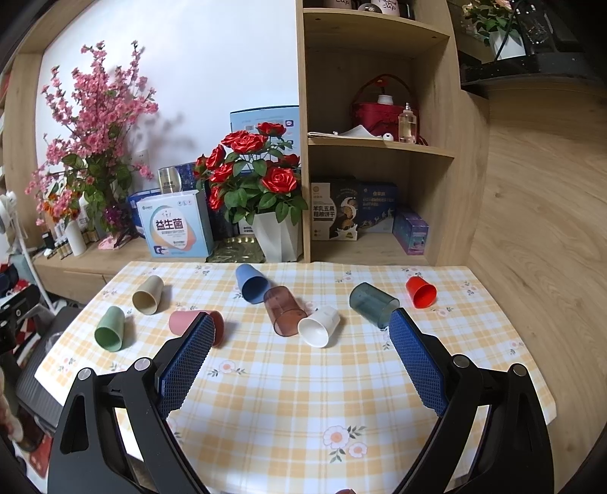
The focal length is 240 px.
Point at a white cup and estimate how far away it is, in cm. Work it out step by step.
Location: (317, 328)
Endpoints: (303, 339), (339, 317)
Apparent span = sqrt((339 - 303)^2 + (339 - 317)^2) = 42 px
Real span: about 8.1 cm
Depth = focal length * real span / apparent span = 240 * 8.1 / 42 = 46.3 cm
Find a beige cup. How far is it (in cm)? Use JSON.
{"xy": [146, 299], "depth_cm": 50.0}
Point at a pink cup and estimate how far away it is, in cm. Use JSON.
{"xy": [180, 319], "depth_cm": 40.6}
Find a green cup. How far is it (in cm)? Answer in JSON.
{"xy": [114, 318], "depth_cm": 39.2}
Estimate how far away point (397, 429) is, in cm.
25.1
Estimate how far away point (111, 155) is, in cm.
75.2
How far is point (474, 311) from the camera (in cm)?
45.2
